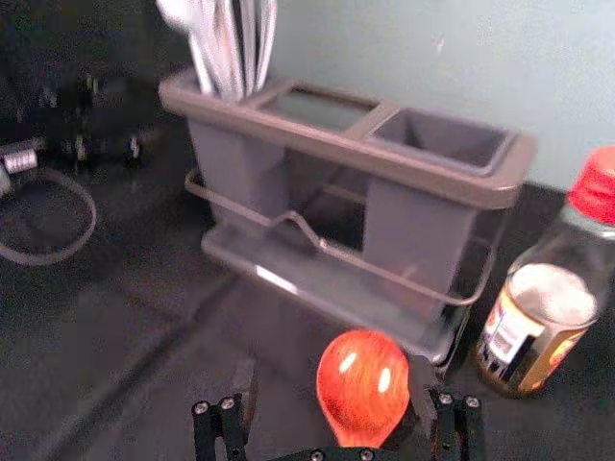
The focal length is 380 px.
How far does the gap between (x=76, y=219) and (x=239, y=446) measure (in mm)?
382

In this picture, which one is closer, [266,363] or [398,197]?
[398,197]

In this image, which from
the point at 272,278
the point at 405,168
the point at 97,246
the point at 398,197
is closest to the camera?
the point at 405,168

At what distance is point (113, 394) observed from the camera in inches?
10.71

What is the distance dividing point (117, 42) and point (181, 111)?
2.012 feet

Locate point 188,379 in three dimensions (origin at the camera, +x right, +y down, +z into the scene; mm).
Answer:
(-86, 109, 276)

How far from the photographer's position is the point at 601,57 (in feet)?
1.864

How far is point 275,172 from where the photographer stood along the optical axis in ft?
0.973

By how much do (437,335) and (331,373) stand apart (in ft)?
0.266

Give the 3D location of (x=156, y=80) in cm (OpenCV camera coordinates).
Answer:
(-32.5, -32.7, 81.3)

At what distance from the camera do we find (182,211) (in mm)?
407

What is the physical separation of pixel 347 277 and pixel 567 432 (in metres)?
0.181

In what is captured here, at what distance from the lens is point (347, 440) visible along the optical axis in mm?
223

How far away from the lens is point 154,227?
0.392 metres

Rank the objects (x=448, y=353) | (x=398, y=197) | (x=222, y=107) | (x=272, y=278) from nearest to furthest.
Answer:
(x=398, y=197) → (x=222, y=107) → (x=448, y=353) → (x=272, y=278)

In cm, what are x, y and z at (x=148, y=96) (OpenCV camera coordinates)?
(-26.7, -22.8, 63.4)

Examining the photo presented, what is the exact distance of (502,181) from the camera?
16.6cm

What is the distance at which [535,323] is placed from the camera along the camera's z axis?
20.2cm

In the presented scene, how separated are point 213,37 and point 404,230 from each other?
0.169 meters

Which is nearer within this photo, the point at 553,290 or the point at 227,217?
the point at 553,290

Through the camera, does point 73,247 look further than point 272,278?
Yes

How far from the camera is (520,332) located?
0.695 feet

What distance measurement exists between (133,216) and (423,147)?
0.314 m
